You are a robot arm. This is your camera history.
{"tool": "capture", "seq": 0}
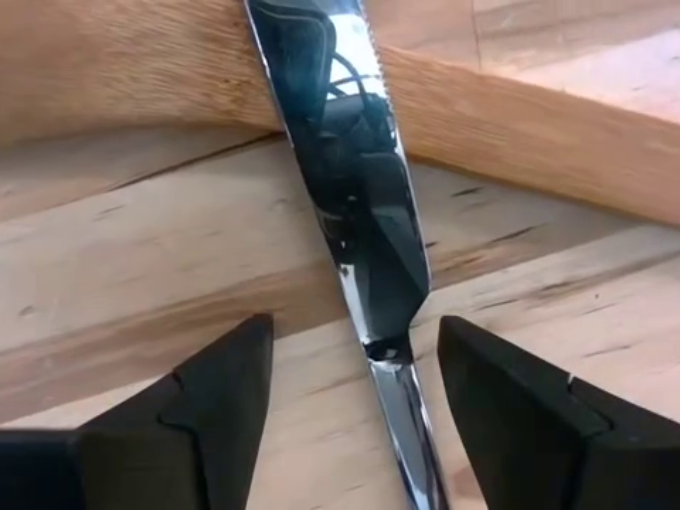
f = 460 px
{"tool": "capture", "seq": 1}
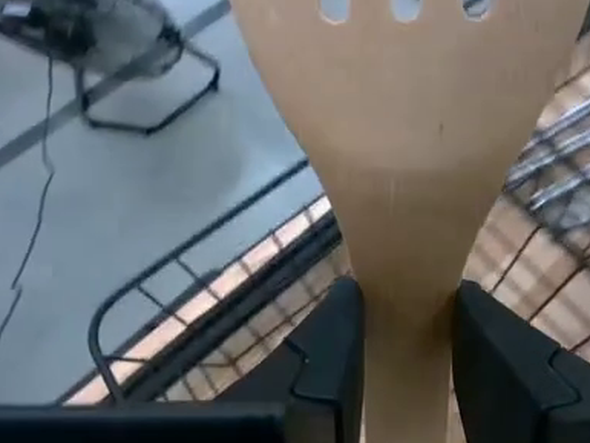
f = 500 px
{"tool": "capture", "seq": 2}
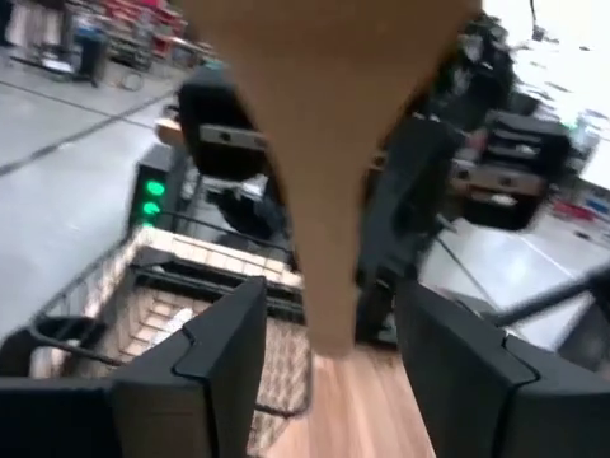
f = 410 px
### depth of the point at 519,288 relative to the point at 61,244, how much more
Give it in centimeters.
About 106.3 centimetres.

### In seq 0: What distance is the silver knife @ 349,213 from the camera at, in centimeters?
About 9.0 centimetres.

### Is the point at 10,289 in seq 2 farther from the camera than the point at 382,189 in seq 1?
Yes.

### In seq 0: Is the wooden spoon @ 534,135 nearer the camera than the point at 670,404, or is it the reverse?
The wooden spoon @ 534,135.

